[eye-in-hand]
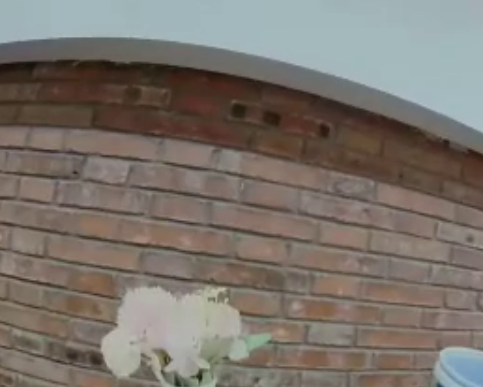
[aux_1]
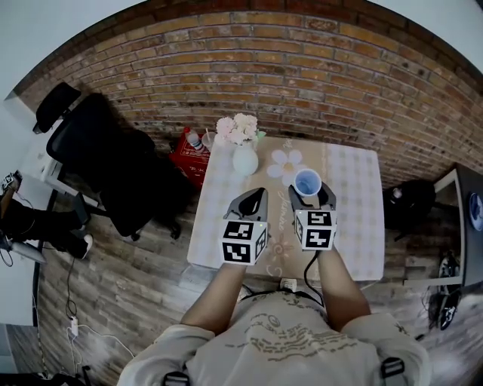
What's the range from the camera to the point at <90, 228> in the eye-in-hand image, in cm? 65.1
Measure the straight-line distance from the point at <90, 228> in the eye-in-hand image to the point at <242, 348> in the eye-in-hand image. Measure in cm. 52.0
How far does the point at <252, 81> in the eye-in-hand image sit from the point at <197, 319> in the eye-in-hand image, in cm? 56.1
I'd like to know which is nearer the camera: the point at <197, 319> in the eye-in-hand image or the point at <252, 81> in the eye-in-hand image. point at <197, 319> in the eye-in-hand image
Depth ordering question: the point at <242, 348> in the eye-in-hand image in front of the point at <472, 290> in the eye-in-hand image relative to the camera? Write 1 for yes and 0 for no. 1
